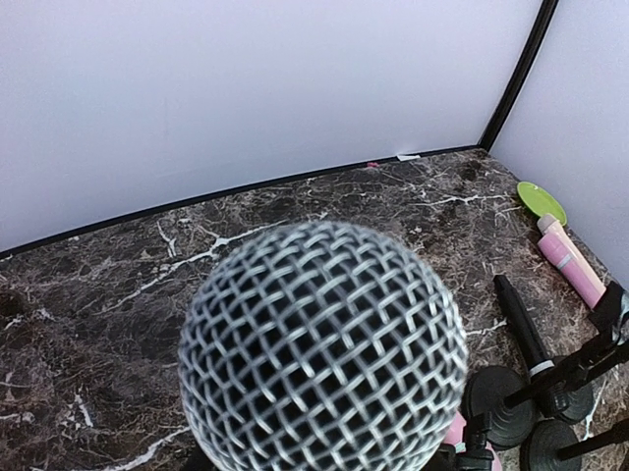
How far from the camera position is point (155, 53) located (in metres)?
0.33

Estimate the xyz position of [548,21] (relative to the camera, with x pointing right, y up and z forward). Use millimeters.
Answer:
(611, 546, 572)

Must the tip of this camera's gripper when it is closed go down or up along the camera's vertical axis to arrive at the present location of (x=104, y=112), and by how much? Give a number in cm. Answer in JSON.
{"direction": "up", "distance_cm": 20.7}

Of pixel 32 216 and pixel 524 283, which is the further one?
pixel 524 283

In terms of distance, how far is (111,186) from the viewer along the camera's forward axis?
1.376 feet

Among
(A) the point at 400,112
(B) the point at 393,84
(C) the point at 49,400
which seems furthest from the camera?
(A) the point at 400,112

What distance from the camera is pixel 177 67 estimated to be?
1.165 feet

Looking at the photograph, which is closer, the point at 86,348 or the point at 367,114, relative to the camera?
the point at 86,348

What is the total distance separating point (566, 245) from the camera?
1.726ft

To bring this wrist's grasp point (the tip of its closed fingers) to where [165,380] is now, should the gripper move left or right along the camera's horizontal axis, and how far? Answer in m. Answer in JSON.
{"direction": "left", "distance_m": 0.147}

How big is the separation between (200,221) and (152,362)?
0.704 ft

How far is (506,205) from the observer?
2.110 feet

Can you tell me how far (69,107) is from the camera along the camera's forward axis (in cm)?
31.1

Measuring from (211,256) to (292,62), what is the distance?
0.29 metres

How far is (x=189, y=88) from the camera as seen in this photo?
0.38m

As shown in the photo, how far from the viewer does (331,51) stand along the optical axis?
1.464ft

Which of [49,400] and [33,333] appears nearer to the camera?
[49,400]

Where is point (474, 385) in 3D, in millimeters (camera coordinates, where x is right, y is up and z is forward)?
(198, -175, 339)

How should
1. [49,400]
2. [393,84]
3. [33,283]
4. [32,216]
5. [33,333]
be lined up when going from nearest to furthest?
[49,400] < [33,333] < [33,283] < [32,216] < [393,84]

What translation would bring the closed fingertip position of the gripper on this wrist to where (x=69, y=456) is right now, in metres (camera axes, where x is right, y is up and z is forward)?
(-0.233, -0.160, 0.130)

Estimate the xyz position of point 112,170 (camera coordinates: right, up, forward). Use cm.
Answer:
(-26.4, 9.2, 40.3)

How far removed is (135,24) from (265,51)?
0.575 ft

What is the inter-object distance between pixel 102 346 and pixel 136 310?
0.06 meters

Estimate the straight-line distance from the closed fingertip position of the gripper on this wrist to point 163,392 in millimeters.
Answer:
271

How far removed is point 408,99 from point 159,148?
0.46 meters

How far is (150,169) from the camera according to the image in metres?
0.44

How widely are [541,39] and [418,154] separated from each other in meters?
0.48
